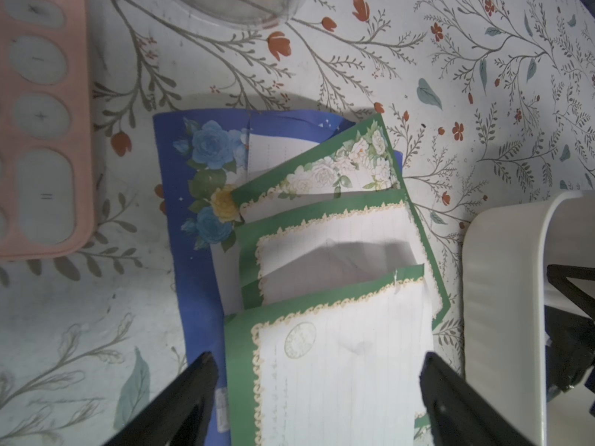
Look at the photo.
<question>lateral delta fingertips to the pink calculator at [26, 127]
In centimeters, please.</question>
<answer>11.1 centimeters to the left, roughly.</answer>
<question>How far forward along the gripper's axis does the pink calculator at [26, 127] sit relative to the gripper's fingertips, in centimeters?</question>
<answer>Around 3.8 centimeters forward.</answer>
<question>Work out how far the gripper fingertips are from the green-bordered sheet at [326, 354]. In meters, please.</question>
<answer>About 0.051 meters from the green-bordered sheet at [326, 354].</answer>
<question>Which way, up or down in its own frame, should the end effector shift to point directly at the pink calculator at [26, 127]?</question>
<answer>In the gripper's own frame, pointing straight at the pink calculator at [26, 127] requires the gripper to move up.</answer>
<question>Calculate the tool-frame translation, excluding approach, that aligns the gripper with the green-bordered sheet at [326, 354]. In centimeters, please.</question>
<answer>Shift 0.5 centimeters to the right and 3.9 centimeters down.</answer>
